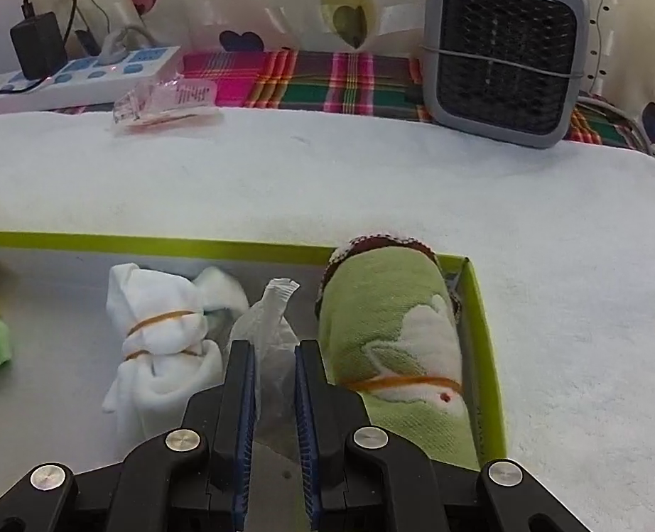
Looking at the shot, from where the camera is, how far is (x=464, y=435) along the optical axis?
11.0 cm

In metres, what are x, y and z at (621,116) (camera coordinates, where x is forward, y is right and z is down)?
(0.361, 0.314, -0.147)

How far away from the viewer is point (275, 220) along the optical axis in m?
0.23

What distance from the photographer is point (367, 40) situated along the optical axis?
393 mm

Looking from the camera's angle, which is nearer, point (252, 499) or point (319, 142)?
point (252, 499)

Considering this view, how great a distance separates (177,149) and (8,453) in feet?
0.70

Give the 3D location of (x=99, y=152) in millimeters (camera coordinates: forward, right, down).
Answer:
(271, -160, -80)

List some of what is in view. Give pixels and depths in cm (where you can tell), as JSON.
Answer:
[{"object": "rolled green towel", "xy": [386, 337], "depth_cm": 12.6}, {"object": "crinkled clear plastic bag", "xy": [276, 308]}, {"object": "small grey heater", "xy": [507, 52], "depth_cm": 25.0}]

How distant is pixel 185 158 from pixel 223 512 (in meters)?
0.24

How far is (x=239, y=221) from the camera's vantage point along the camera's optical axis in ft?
0.74

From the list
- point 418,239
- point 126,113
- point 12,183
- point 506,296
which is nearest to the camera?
point 506,296

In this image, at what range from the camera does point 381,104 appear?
341 millimetres

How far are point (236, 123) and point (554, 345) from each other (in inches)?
9.75

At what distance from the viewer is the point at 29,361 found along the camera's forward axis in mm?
157

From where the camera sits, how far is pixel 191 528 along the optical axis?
0.215 feet

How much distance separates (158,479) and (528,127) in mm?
302

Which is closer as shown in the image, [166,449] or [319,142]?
[166,449]

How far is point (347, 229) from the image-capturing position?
0.22 metres
